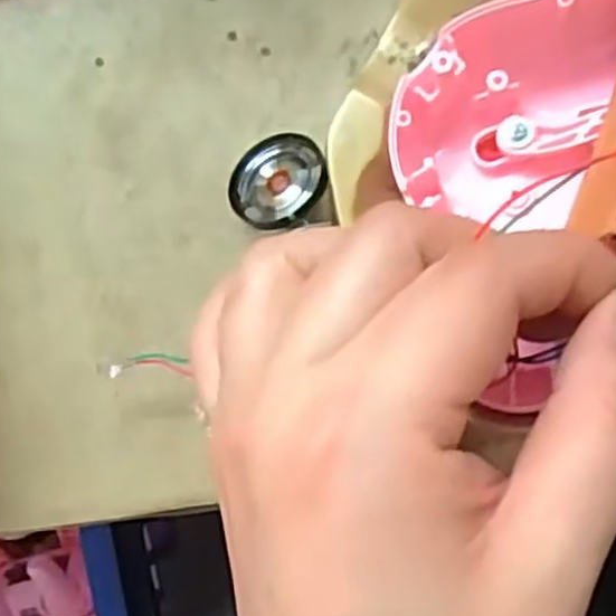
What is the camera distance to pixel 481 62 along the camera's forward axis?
0.193m

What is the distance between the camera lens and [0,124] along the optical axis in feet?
0.817

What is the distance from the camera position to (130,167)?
9.62 inches

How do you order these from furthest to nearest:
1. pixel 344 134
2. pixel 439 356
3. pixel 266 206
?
pixel 266 206 > pixel 344 134 > pixel 439 356

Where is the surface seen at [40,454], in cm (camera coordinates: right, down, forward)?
(-7.6, 4.2, 24.3)

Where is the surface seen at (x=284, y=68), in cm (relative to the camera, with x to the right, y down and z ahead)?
(-0.6, -6.7, 24.0)

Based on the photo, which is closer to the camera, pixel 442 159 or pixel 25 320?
pixel 442 159

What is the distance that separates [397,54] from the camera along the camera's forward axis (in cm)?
19.5

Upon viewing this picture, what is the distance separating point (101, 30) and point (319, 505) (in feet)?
0.566

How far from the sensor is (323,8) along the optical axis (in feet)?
0.784

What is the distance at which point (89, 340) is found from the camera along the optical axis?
240 mm

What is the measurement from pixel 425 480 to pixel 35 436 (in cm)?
15.1

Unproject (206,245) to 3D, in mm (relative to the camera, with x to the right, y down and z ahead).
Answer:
(-29, -18, 240)

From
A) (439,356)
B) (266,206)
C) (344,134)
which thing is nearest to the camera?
(439,356)

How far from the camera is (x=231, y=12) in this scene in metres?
0.242

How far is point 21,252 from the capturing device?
24.6cm

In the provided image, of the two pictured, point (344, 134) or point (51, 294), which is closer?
point (344, 134)

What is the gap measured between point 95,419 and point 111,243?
0.165 feet

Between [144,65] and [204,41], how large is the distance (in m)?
0.018

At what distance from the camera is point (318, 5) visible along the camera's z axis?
9.42 inches

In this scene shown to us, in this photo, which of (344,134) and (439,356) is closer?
(439,356)

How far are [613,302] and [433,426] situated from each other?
0.045 m

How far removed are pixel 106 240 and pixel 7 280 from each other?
0.031 m
